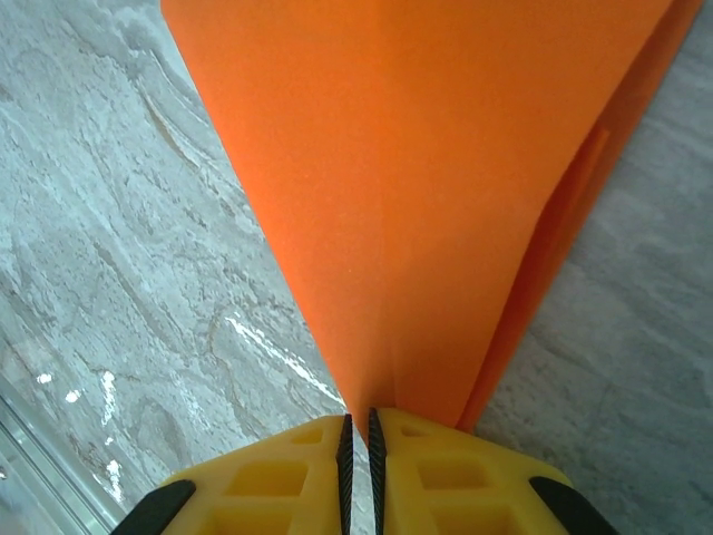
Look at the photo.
Guess how far point x=19, y=148 is from the lens. ~154 mm
At what distance from the camera does the paper at x=423, y=167 appear? ~69 mm
Is point x=46, y=32 nearer than 100 mm to the camera or not? (Y/N) N
Distance, the paper at x=423, y=167 to point x=363, y=88? ~16 mm
Find the depth of point x=421, y=300. ~77 mm
What's the z-distance of point x=370, y=336 from the camera? ~85 mm
